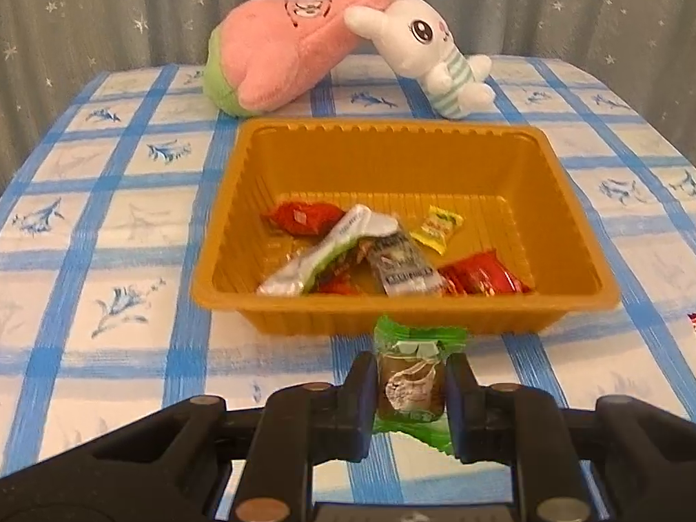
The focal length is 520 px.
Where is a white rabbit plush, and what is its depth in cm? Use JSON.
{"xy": [410, 34], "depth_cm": 51.7}
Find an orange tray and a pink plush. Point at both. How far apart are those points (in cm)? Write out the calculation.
Orange tray: at (502, 177), depth: about 47.0 cm
Pink plush: at (275, 47), depth: about 50.5 cm
Gap across the image: about 27.0 cm
Depth gap = 50.5 - 47.0 = 3.5 cm
Total distance = sqrt(gap across the image^2 + depth gap^2) = sqrt(27.0^2 + 3.5^2) = 27.2 cm
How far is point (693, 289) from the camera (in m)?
0.415
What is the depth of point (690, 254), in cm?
45.2
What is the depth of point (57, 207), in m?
0.415
